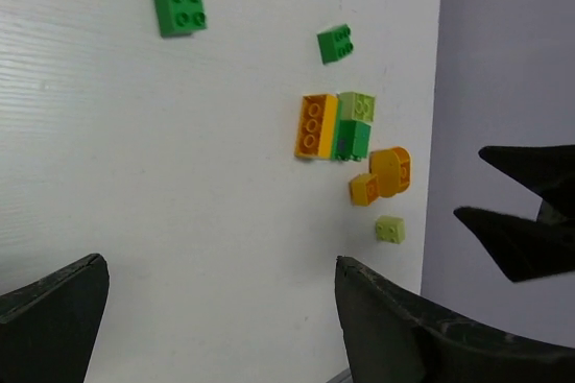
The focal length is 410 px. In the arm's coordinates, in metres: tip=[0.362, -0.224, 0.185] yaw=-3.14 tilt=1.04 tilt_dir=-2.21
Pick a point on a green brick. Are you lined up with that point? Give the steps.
Green brick: at (177, 1)
Spot straight below the gripper: (44, 222)
Error right in the image: about 0.090 m
Error up in the image: about 0.155 m
Image right, in the arm's axes = (cos(yaw), sin(yaw)) = (cos(-3.14), sin(-3.14)) = (-1.000, -0.002)
Image up, in the arm's axes = (-sin(yaw), cos(yaw)) = (0.002, -1.000)
Move = error right * image right + error up * image up = 0.090 * (-1.000, -0.002) + 0.155 * (0.002, -1.000) = (-0.090, -0.155) m
New position = tip + move = (0.362, -0.224) + (-0.090, -0.155) = (0.272, -0.379) m
Length of the move = sqrt((-0.090)^2 + (-0.155)^2) = 0.179 m
Lined up (within 0.02 m)? 0.179 >= 0.02, so no
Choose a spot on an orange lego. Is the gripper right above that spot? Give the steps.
Orange lego: at (319, 108)
Spot straight below the gripper: (44, 222)
Error right in the image: about 0.265 m
Error up in the image: about 0.097 m
Image right, in the arm's axes = (cos(yaw), sin(yaw)) = (cos(-3.14), sin(-3.14)) = (-1.000, -0.002)
Image up, in the arm's axes = (-sin(yaw), cos(yaw)) = (0.002, -1.000)
Move = error right * image right + error up * image up = 0.265 * (-1.000, -0.002) + 0.097 * (0.002, -1.000) = (-0.265, -0.098) m
New position = tip + move = (0.362, -0.224) + (-0.265, -0.098) = (0.097, -0.322) m
Length of the move = sqrt((-0.265)^2 + (-0.098)^2) = 0.283 m
Lined up (within 0.02 m)? 0.283 >= 0.02, so no
